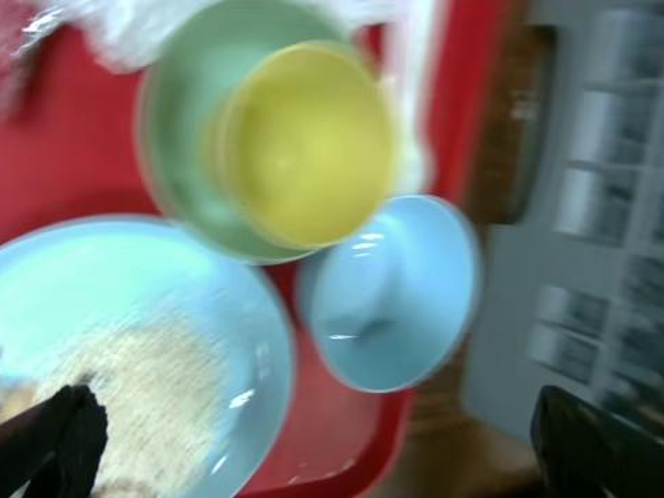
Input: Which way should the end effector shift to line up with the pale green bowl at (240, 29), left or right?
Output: Left.
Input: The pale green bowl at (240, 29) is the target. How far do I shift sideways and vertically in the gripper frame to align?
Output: Left: 3.7 centimeters, up: 7.3 centimeters.
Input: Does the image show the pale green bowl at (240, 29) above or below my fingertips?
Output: Above.
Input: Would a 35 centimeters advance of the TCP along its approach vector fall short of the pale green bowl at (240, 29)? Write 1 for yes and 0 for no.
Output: 0
